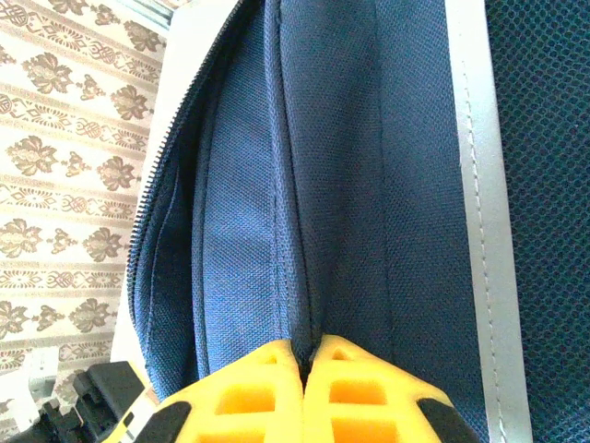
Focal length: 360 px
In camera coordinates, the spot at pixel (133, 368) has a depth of 36.8 cm.
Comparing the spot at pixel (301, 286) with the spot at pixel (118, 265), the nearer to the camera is the spot at pixel (301, 286).
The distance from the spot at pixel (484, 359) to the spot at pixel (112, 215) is 73.8 cm.
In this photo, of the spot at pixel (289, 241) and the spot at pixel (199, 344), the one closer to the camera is the spot at pixel (289, 241).
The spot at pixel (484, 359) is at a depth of 10.4 cm.
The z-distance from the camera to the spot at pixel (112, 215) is 70.8 cm.
